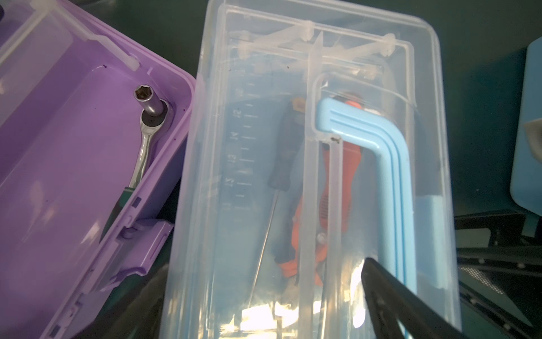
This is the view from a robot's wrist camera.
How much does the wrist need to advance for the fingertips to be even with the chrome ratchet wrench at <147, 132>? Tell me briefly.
The chrome ratchet wrench at <147, 132>: 12.3 cm.

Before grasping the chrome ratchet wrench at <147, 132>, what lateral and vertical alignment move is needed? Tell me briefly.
Just 12.4 cm left and 2.9 cm up.

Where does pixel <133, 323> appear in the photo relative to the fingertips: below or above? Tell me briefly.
In the photo, pixel <133, 323> is below the fingertips.

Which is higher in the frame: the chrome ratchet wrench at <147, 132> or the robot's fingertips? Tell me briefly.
In the frame, the chrome ratchet wrench at <147, 132> appears higher than the robot's fingertips.

